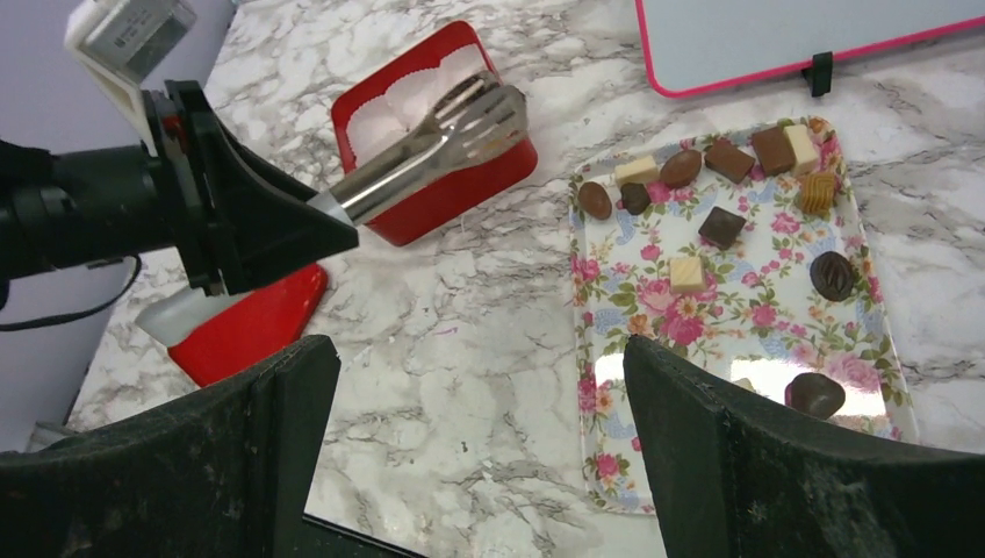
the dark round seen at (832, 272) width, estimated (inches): 1.1
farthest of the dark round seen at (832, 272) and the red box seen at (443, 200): red box
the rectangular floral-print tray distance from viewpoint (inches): 14.6
